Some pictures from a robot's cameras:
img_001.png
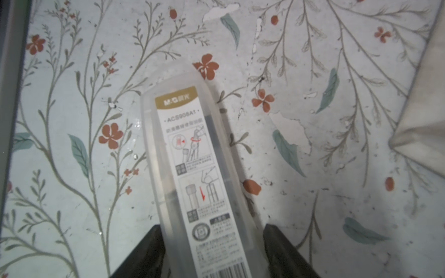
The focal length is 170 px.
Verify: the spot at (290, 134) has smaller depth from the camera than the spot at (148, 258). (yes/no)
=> no
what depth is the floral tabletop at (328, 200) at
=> 0.105 metres
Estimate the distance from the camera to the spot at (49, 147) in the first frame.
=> 0.106 metres
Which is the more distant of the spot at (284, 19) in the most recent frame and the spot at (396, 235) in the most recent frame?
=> the spot at (284, 19) in the most recent frame
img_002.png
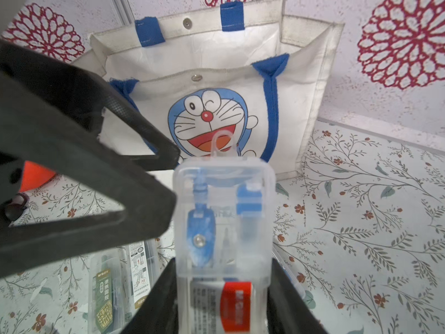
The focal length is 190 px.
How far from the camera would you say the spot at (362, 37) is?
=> 0.347 metres
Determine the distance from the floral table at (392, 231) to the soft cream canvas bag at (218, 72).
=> 0.341 metres
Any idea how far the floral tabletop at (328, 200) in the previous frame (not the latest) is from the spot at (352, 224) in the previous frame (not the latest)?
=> 0.018 metres
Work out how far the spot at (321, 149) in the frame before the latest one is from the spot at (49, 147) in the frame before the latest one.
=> 0.178 metres
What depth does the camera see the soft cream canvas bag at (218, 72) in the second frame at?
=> 0.197 metres
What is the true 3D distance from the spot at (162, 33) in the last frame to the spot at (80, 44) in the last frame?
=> 0.443 metres
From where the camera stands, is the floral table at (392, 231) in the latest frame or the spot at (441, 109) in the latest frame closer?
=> the floral table at (392, 231) in the latest frame
